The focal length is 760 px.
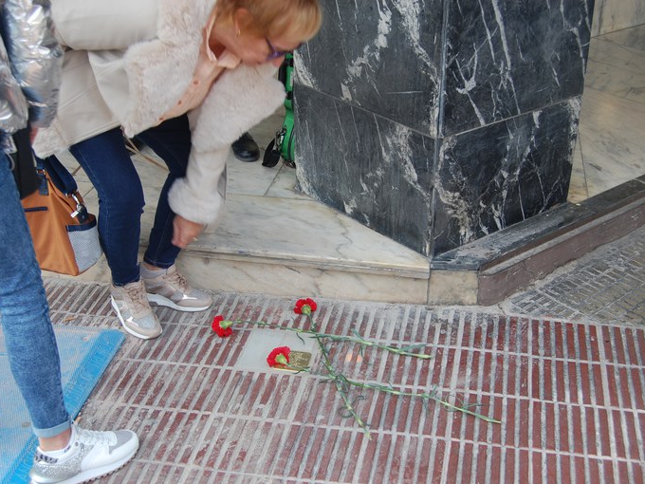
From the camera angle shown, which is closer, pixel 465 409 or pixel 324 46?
pixel 465 409

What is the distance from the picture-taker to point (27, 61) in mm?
1793

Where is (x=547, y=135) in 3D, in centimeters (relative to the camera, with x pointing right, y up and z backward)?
(94, 45, -319)

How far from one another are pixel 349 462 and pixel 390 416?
0.25 meters

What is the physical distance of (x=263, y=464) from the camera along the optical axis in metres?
2.40

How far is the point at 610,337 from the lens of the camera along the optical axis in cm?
289

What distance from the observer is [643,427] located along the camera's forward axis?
248 centimetres

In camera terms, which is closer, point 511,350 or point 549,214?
point 511,350

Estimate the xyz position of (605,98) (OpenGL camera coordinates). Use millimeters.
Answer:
(1729, 878, -4640)

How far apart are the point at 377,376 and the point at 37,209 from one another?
1.34 metres

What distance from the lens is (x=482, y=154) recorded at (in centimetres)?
299

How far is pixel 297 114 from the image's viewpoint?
3457 millimetres

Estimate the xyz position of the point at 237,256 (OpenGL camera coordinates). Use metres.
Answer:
(-0.35, -0.06, -3.15)

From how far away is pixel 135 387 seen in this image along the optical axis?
9.01 ft

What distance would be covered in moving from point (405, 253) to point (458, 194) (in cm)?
33

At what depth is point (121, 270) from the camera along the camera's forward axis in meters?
2.91

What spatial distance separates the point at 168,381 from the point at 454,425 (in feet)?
3.40

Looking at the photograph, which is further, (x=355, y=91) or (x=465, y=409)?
(x=355, y=91)

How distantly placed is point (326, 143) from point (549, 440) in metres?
1.58

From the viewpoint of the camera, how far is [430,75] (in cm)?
274

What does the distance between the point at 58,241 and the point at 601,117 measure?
10.2ft
